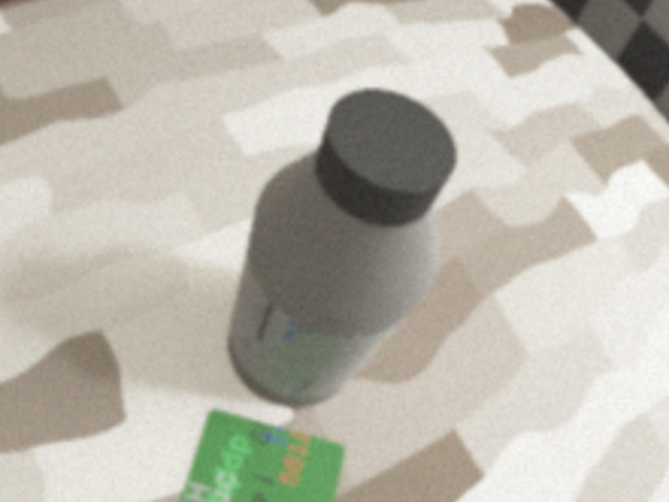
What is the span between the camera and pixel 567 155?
32.6 cm

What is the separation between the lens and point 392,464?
0.206 meters

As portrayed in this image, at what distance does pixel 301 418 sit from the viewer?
0.206 metres

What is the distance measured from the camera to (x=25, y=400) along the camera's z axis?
180mm

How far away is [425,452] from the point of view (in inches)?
8.33

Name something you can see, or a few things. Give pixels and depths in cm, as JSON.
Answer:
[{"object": "bottle", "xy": [340, 249], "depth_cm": 12.9}]

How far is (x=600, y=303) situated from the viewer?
0.897 ft

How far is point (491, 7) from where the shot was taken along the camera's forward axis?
39.8 centimetres

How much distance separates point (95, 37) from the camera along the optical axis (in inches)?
11.28
